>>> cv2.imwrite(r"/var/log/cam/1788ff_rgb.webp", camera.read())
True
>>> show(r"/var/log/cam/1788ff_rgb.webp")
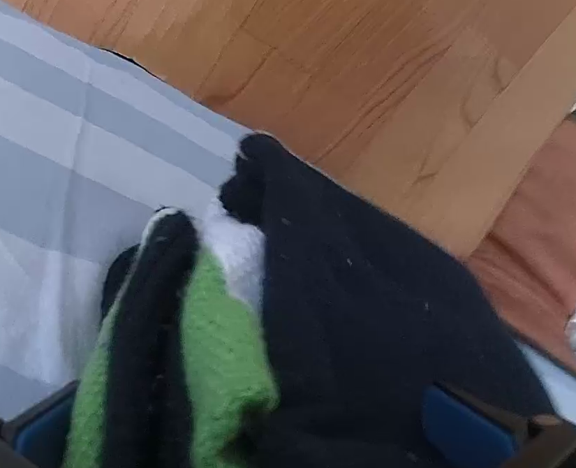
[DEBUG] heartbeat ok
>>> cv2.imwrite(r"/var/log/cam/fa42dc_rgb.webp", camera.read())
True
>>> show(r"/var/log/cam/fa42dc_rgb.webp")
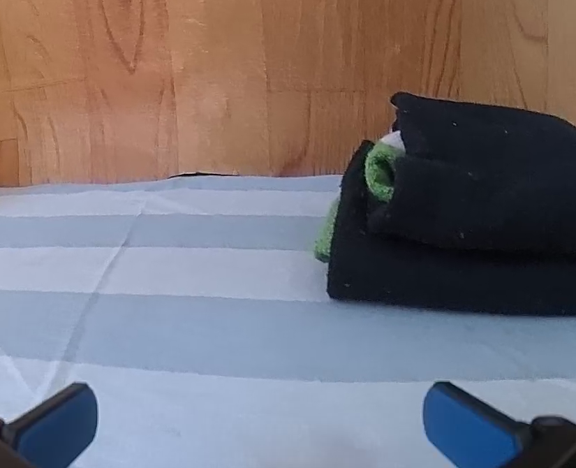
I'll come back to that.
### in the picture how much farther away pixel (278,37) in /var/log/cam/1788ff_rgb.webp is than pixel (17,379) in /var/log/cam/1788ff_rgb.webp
314mm

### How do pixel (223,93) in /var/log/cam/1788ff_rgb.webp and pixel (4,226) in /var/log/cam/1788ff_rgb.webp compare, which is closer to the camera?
Pixel (4,226) in /var/log/cam/1788ff_rgb.webp

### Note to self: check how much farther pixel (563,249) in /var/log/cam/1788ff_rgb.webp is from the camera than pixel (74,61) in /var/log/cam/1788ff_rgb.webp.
316mm

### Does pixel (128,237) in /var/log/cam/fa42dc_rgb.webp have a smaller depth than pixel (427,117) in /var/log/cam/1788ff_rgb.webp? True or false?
True

